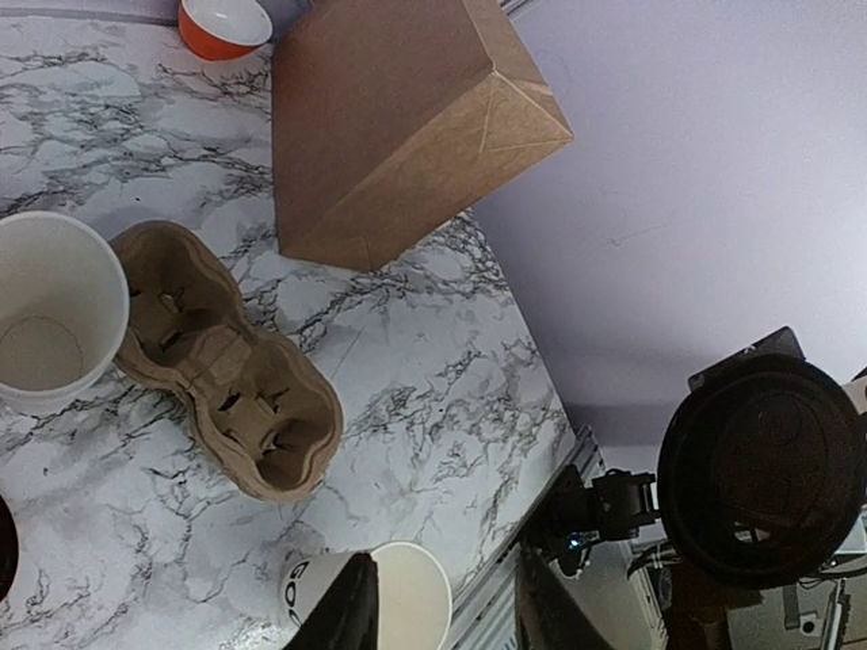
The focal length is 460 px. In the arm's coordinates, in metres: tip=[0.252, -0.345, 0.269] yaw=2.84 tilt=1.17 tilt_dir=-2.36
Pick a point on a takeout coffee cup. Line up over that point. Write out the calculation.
Takeout coffee cup: pixel (64, 297)
Where the gripper would land: (159, 545)
Gap right in the image ≈ -0.106 m
Gap up in the image ≈ 0.123 m
Image right, in the arm's axes = (cos(yaw), sin(yaw)) = (cos(2.84), sin(2.84)) = (-0.955, 0.297)
Image up, in the arm's axes = (-sin(yaw), cos(yaw)) = (-0.297, -0.955)
Move = gap right × image right + gap up × image up = -0.106 × (-0.955, 0.297) + 0.123 × (-0.297, -0.955) = (0.065, -0.149) m
New position = tip + move = (0.252, -0.345) + (0.065, -0.149) = (0.317, -0.494) m
Length of the move = √(0.065² + (-0.149)²) = 0.163 m
Lined up before moving (within 0.02 m)? 0.163 ≥ 0.02, so no
